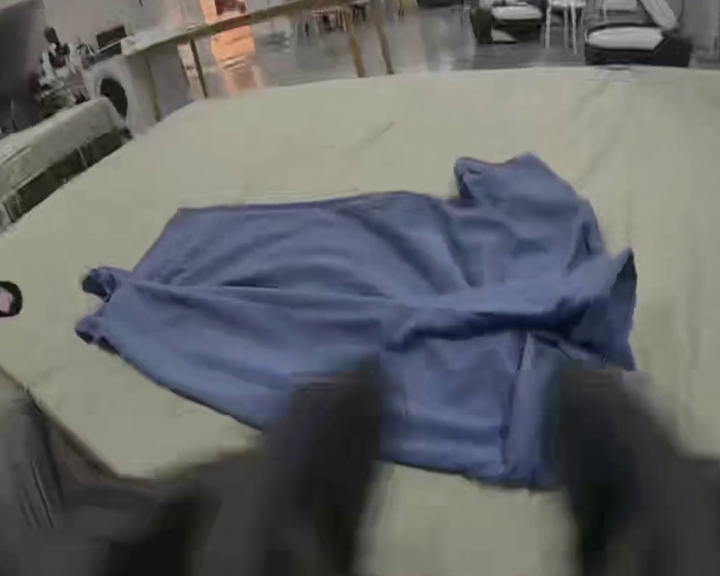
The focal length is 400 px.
depth from camera for the surface at column 468, row 51
Use cm. Format: JSON
Answer: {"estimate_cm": 315}
Please determine how far apart the surface at column 669, row 63 and the surface at column 230, row 28 are. Use cm. Format: JSON
Answer: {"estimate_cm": 263}
Work out how far the surface at column 362, row 318 is from the camera's viewpoint. Use cm. Format: JSON
Answer: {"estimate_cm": 37}
